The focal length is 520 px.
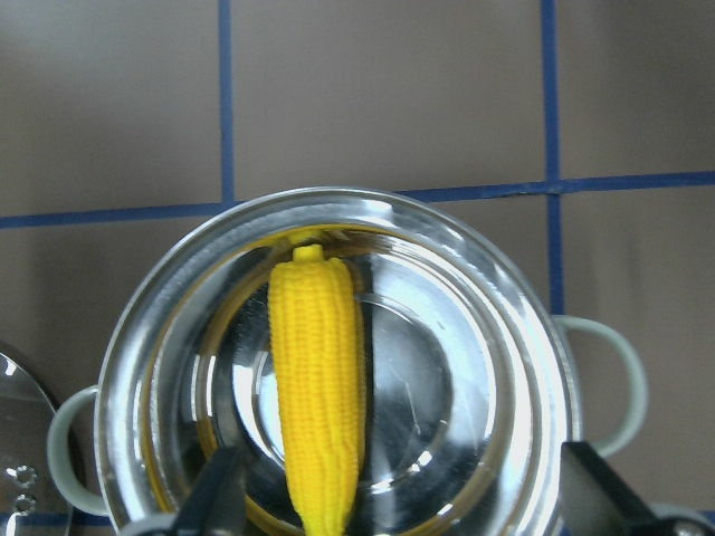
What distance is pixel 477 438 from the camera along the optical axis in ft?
1.042

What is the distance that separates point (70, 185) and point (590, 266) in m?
0.410

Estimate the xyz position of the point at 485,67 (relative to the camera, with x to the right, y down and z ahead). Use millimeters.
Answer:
(95, -151, 388)

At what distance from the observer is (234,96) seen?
1.338 feet

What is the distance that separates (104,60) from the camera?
42.0 cm

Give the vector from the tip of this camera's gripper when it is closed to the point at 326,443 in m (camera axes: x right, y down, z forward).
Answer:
(-0.031, 0.042, 0.136)

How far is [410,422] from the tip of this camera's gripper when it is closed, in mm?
195

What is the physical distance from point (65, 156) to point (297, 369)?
0.283 metres

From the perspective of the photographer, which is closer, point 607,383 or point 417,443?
point 417,443

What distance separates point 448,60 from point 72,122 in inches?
12.02

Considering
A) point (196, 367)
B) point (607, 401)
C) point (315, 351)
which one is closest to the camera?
point (315, 351)

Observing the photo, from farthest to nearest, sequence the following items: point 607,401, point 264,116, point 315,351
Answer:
point 264,116 > point 607,401 > point 315,351

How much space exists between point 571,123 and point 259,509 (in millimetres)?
344

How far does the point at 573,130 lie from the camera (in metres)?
0.380

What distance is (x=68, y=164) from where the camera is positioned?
42.1 cm

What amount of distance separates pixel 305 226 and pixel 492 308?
0.112m

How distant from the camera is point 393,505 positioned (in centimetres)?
33.1

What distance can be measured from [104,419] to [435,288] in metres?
0.203

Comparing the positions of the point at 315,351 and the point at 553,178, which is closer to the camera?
the point at 315,351

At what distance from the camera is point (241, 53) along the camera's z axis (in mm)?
408

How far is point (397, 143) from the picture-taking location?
39.3cm

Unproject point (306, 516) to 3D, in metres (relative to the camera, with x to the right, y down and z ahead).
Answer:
(-0.031, 0.144, 0.303)

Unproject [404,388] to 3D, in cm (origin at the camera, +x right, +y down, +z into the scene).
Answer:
(3.1, 8.0, 35.0)

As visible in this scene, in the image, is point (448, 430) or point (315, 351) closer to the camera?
point (315, 351)

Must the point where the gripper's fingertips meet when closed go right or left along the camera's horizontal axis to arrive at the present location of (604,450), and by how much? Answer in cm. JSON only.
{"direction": "right", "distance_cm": 11.3}

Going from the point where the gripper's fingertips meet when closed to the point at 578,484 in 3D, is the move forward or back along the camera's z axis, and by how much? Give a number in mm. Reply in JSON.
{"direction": "back", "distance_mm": 28}

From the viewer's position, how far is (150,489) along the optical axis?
0.913 feet
